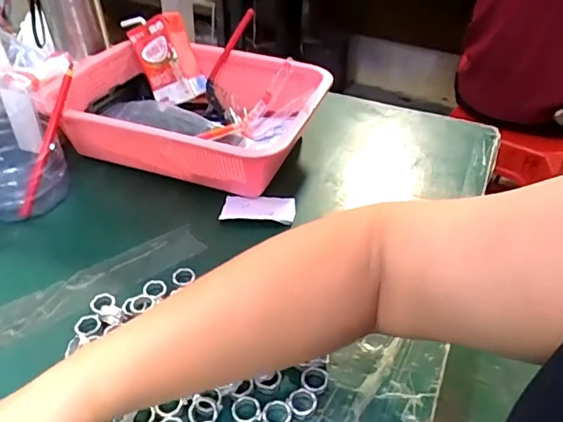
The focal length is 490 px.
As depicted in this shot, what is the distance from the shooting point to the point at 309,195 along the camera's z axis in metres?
0.556

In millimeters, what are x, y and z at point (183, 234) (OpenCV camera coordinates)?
(-99, 24, 491)

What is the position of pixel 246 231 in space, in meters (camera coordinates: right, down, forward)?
(-0.035, 0.021, 0.493)

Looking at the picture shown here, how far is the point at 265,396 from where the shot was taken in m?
0.357

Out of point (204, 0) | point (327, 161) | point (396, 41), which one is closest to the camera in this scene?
point (327, 161)

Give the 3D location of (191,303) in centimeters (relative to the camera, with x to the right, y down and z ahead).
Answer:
(-5.5, 5.6, 29.6)

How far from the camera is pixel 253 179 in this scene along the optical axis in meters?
0.505

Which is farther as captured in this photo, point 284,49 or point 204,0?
point 284,49

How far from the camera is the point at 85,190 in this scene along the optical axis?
534 millimetres

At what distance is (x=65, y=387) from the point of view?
0.864ft

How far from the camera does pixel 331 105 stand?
27.90 inches

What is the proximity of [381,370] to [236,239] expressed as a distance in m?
0.191

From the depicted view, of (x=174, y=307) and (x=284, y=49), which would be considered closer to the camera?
(x=174, y=307)

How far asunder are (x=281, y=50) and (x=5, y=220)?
1.772 metres

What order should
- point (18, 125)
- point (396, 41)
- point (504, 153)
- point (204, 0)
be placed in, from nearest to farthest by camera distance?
point (18, 125) < point (504, 153) < point (204, 0) < point (396, 41)

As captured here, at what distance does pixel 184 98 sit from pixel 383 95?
76.21 inches

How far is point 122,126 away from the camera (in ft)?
1.631

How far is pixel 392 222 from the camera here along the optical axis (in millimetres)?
304

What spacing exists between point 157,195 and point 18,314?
7.25 inches

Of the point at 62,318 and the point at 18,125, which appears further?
the point at 18,125

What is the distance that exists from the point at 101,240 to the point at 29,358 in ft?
0.450

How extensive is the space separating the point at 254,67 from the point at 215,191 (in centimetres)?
19.0

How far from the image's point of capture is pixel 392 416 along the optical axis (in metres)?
0.350
